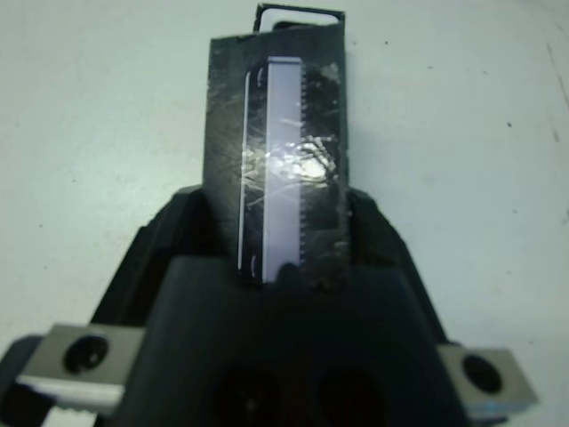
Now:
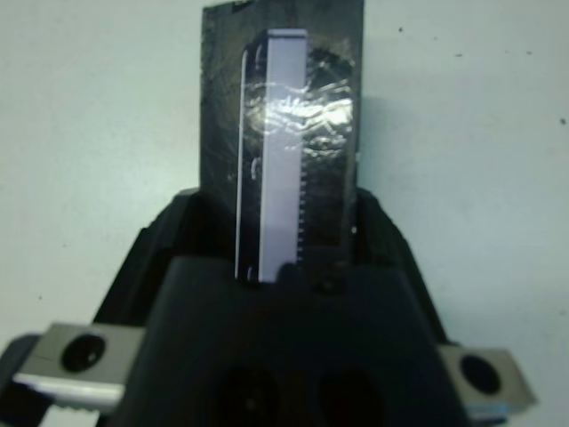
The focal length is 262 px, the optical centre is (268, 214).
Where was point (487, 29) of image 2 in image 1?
[452, 51]
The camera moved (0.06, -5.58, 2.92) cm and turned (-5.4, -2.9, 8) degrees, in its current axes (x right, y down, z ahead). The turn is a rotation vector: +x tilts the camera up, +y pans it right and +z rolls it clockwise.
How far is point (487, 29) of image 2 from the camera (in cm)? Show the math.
Same point in image 1: (452, 51)
Lens distortion: too large to triangulate
Depth by eye ≈ 16.1 cm
